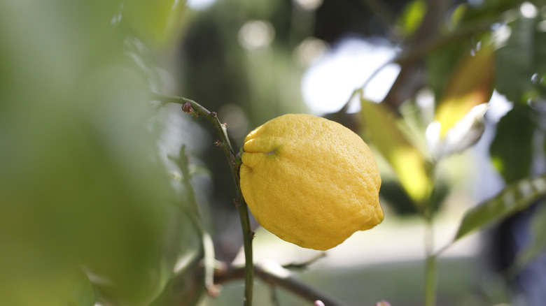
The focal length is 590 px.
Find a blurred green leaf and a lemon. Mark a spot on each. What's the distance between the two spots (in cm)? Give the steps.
Blurred green leaf: pixel (397, 151), depth ≈ 44.6 cm
Lemon: pixel (309, 181), depth ≈ 26.8 cm
Gap in the image plane ≈ 7.9 cm
Depth gap = 44.6 − 26.8 = 17.8 cm
Distance = √(gap in the image plane² + depth gap²) = √(7.9² + 17.8²) = 19.5 cm
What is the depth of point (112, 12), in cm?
15.5
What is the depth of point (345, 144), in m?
0.278
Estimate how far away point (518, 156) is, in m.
0.478
